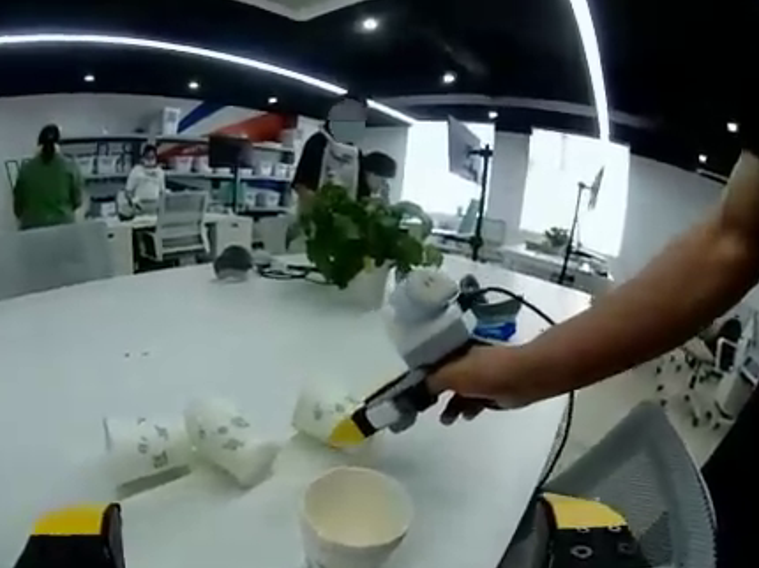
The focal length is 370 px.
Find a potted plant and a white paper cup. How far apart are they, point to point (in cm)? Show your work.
Potted plant: pixel (359, 239), depth: about 83.3 cm
White paper cup: pixel (355, 508), depth: about 22.6 cm
Gap in the image plane: about 33.1 cm
Depth gap = 83.3 - 22.6 = 60.7 cm
Distance = sqrt(gap in the image plane^2 + depth gap^2) = sqrt(33.1^2 + 60.7^2) = 69.1 cm
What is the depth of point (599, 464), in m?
0.29
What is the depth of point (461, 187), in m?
5.24
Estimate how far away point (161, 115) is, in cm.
454.3
